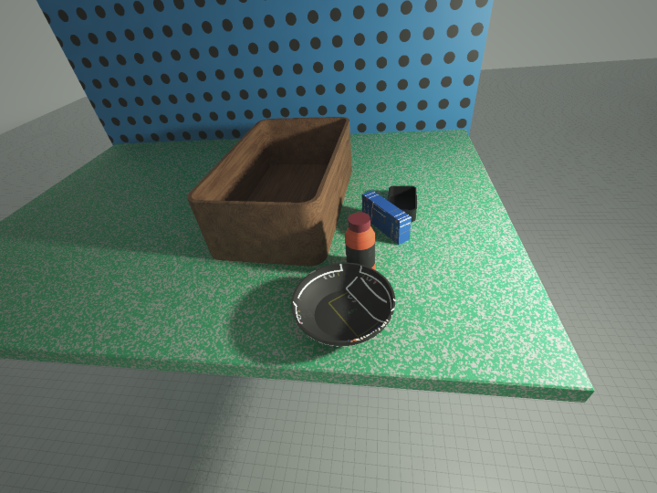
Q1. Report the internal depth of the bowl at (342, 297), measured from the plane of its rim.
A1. roughly 29mm

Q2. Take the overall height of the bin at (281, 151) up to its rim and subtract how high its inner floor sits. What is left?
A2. roughly 108mm

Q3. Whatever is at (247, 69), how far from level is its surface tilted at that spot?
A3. roughly 90 deg

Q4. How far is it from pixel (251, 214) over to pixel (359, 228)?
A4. roughly 159mm

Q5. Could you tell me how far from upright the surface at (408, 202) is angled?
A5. roughly 90 deg

